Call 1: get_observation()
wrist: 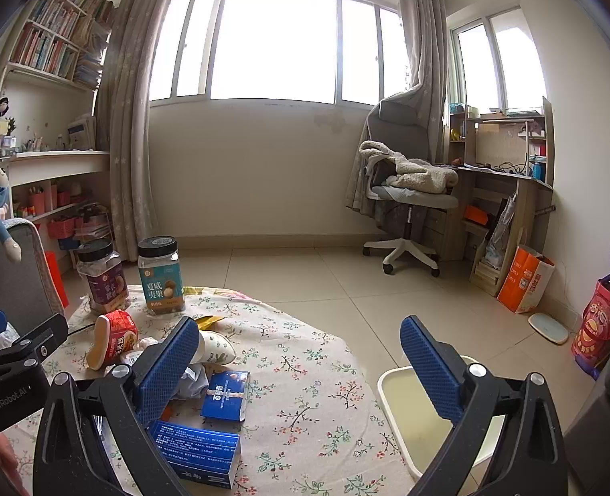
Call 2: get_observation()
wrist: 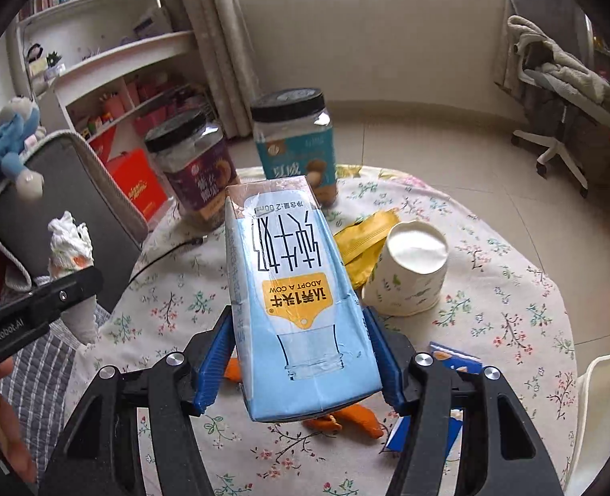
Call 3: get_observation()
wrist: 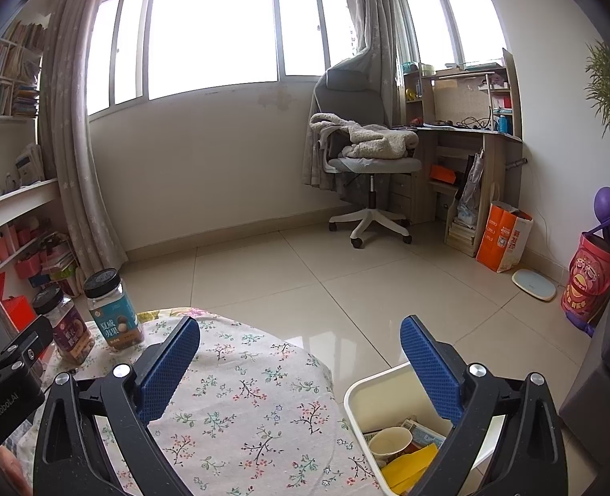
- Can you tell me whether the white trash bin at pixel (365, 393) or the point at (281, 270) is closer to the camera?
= white trash bin at pixel (365, 393)
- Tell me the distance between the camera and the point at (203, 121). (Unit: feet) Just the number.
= 4.4
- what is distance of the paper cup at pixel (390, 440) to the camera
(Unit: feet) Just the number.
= 1.1
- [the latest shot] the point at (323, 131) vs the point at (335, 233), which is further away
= point at (335, 233)
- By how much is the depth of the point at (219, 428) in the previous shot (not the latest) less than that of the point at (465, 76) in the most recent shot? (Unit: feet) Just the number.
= 3.0
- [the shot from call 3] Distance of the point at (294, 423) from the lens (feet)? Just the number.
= 0.9
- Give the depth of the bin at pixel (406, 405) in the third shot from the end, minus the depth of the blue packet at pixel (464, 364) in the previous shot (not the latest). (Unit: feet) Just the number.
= 0.6
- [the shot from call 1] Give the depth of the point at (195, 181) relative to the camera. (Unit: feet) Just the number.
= 5.0
